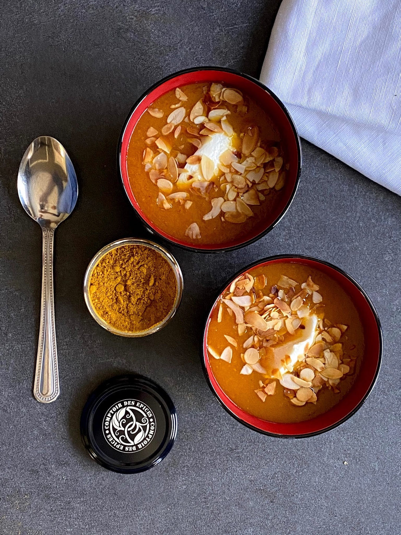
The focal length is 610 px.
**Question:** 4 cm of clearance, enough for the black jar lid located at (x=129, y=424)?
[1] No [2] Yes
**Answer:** [1]

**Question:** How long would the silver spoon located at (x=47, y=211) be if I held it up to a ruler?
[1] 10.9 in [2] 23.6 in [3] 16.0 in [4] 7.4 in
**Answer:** [4]

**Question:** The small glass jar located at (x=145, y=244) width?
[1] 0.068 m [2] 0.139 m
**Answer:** [1]

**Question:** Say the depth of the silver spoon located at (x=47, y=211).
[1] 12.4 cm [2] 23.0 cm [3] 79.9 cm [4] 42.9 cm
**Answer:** [4]

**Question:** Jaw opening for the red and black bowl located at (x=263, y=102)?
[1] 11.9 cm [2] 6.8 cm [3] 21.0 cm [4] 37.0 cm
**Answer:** [1]

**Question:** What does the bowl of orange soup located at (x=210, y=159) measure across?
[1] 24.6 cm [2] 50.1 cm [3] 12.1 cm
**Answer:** [3]

